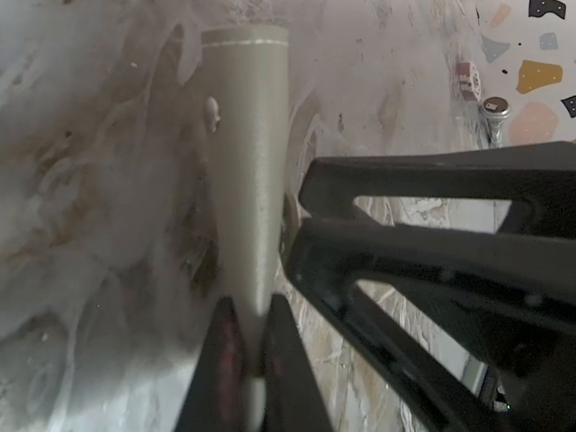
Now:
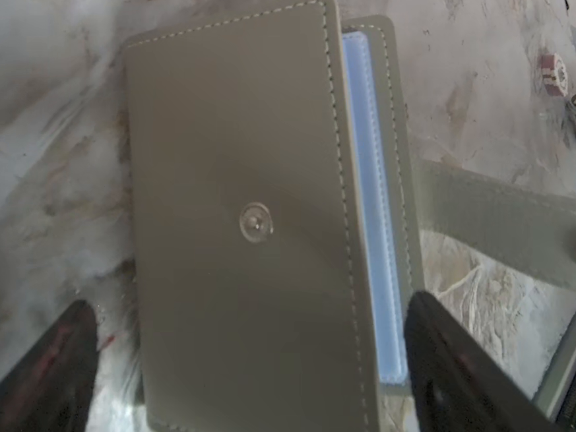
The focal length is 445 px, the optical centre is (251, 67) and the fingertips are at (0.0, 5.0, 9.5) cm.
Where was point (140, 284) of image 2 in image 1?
[51, 342]
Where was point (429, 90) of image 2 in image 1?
[363, 100]
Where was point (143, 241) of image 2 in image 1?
[54, 290]
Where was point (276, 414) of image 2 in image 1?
out of view
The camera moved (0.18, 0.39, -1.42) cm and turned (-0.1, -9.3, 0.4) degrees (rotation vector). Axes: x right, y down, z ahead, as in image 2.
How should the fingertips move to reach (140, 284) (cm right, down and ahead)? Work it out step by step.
Same point in image 1: (51, 342)
Lens distortion: small
With the camera's turn undone = (51, 342) rotated by (0.1, 9.3, -0.4) degrees = (135, 327)
Parallax in y = 327 − 284 = 43 px
Pixels from centre = 327 − 67 = 260 px
Depth = (focal length × move down − pixels from centre × move ahead) / parallax = (445 × 0.39 − 260 × (-1.42)) / 43 = (173.55 − (-369.2)) / 43 = 542.75 / 43 = 12.6 cm
Right of the camera ≈ -3.1 cm
Down from the camera ≈ 5.7 cm
From the fingertips = (right, down, depth) − fingertips = (-3.1, 5.7, 12.6) − (0.0, 5.0, 9.5) = (-3.1, 0.7, 3.1) cm
Between the fingers? no
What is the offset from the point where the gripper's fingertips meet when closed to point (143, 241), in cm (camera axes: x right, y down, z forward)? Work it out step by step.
Same point in image 1: (54, 290)
Lens distortion: small
With the camera's turn undone = (54, 290) rotated by (0.1, 9.3, -0.4) degrees = (137, 278)
Parallax in y = 278 − 241 = 37 px
Pixels from centre = 278 − 67 = 211 px
Depth = (focal length × move down − pixels from centre × move ahead) / parallax = (445 × 0.39 − 211 × (-1.42)) / 37 = (173.55 − (-299.62)) / 37 = 473.17 / 37 = 12.8 cm
Right of the camera ≈ -3.1 cm
Down from the camera ≈ 4.7 cm
From the fingertips = (right, down, depth) − fingertips = (-3.1, 4.7, 12.8) − (0.0, 5.0, 9.5) = (-3.1, -0.3, 3.3) cm
Between the fingers? no
